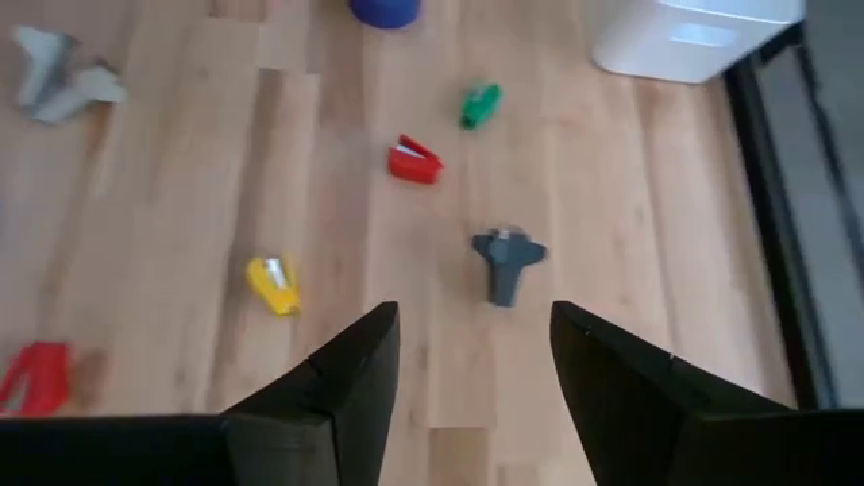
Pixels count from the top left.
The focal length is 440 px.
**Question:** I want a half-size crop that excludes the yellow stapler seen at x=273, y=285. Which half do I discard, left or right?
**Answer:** left

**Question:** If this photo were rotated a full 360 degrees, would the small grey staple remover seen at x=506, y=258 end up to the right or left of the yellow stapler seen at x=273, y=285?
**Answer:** right

